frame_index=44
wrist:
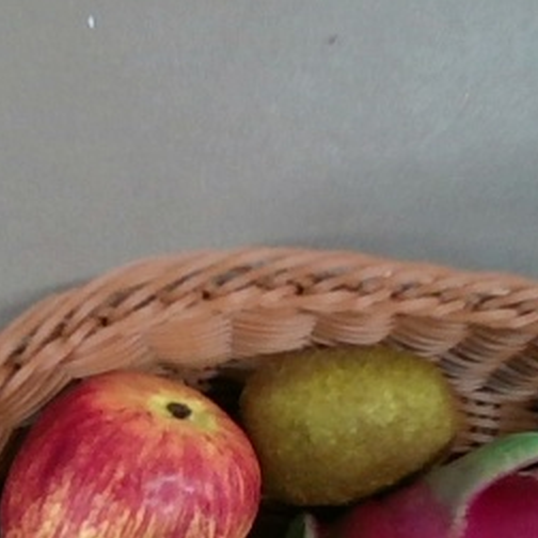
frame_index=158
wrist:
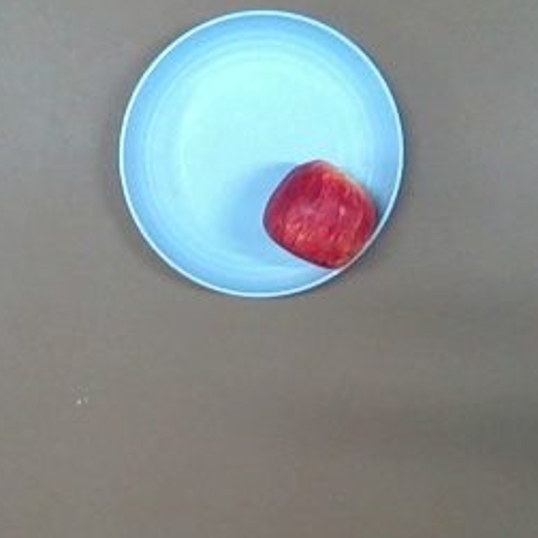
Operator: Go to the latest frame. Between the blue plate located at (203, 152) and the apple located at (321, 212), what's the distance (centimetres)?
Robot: 10.1
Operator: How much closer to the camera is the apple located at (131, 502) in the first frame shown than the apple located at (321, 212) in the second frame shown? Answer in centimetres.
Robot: 34.6
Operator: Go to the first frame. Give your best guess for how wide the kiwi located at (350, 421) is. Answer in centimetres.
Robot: 6.1
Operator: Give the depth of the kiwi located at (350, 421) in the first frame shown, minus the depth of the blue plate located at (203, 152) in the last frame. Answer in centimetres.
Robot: -36.0
